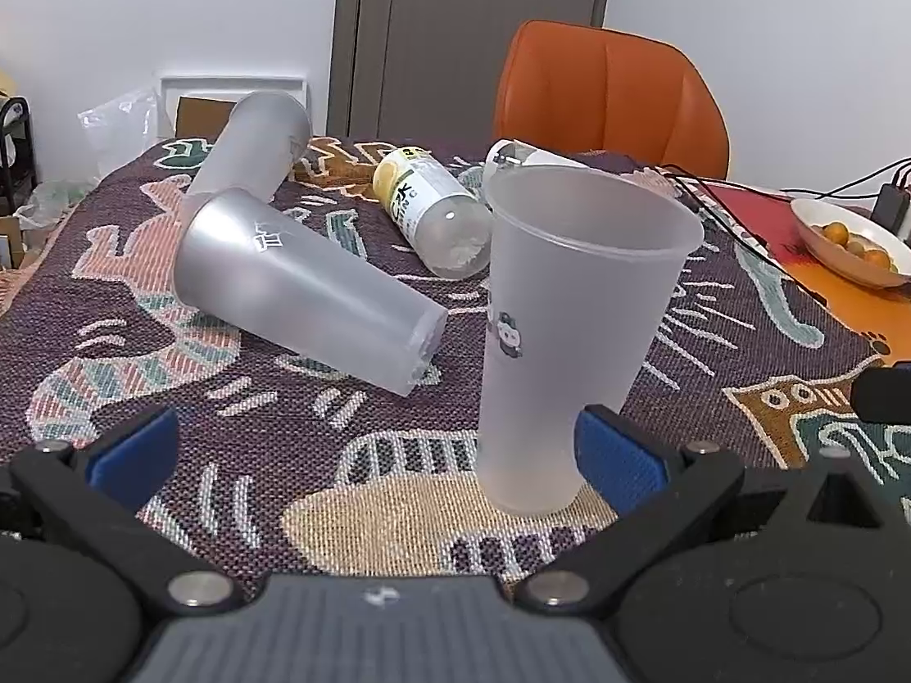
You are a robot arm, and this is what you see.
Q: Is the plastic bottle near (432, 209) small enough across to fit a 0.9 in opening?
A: no
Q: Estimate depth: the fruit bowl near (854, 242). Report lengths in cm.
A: 56.0 cm
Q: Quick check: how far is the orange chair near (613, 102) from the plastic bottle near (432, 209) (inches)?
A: 26.6 in
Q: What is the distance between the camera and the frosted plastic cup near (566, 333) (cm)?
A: 20.0 cm
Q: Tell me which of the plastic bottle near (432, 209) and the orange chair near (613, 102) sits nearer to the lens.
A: the plastic bottle
